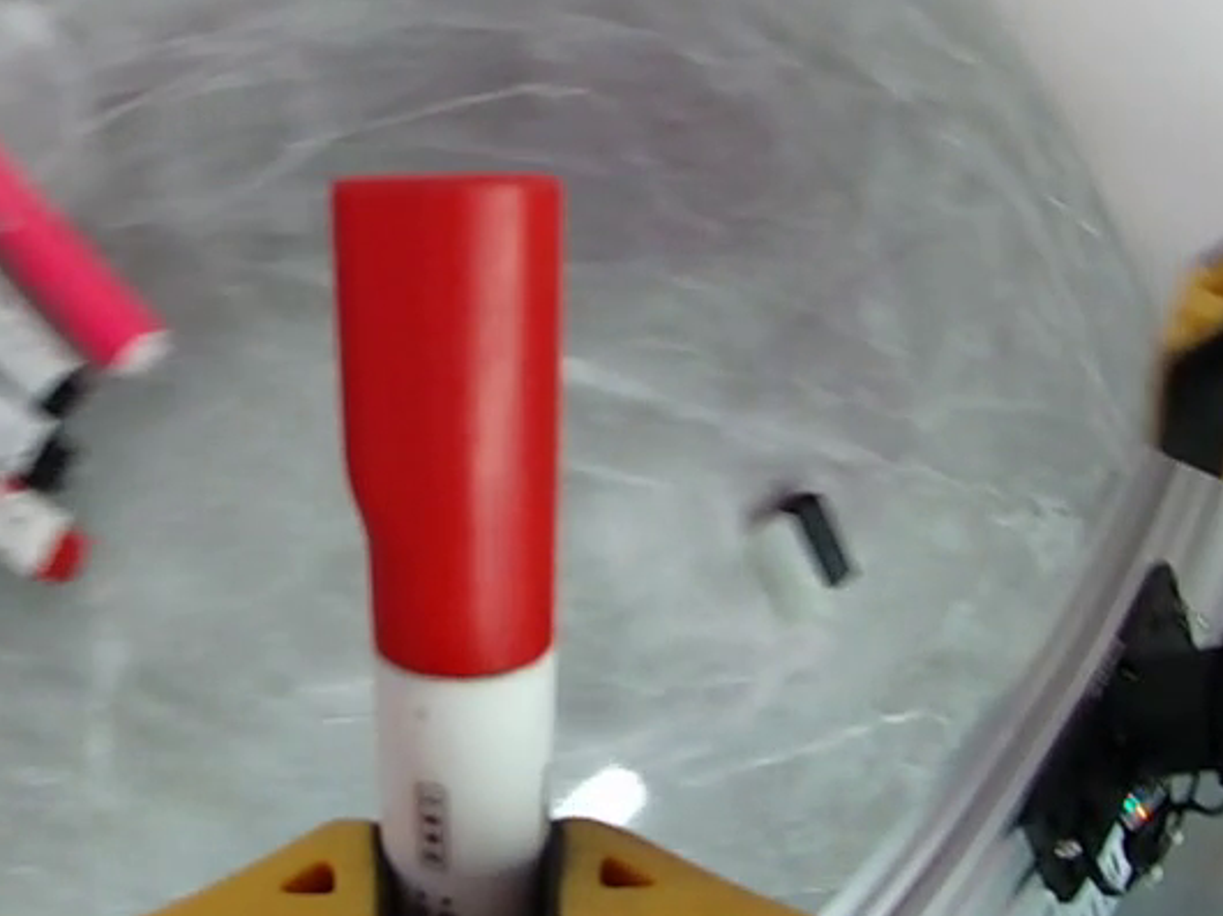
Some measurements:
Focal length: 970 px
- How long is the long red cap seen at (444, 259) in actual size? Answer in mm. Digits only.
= 37
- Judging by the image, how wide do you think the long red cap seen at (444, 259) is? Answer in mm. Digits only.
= 16
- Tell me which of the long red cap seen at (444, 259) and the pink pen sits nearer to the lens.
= long red cap
